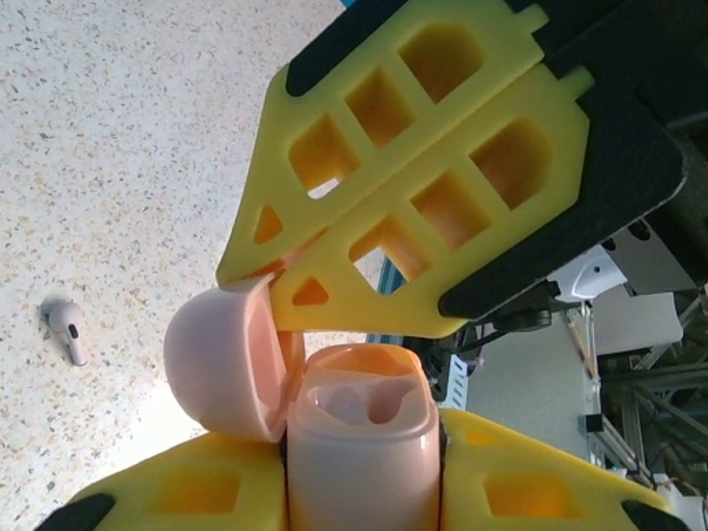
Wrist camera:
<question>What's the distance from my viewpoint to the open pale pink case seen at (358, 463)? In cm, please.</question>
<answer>6.6 centimetres</answer>
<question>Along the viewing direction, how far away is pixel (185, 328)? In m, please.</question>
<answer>0.072 metres</answer>
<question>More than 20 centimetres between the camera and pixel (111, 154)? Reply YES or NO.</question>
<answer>YES</answer>
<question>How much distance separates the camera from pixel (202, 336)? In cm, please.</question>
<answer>7.1 centimetres</answer>
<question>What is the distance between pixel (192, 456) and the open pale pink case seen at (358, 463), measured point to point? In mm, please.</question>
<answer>25 millimetres</answer>
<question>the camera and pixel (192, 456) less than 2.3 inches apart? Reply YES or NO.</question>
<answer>NO</answer>
